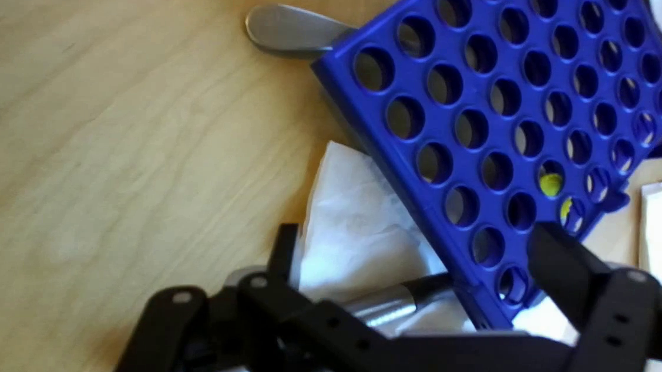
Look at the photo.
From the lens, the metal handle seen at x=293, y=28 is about 0.242 meters away.
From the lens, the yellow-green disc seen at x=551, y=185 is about 0.285 meters away.
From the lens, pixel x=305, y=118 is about 0.255 meters away.
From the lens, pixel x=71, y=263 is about 0.213 meters away.
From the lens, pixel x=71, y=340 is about 0.217 meters away.
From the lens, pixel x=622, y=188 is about 0.313 meters away.
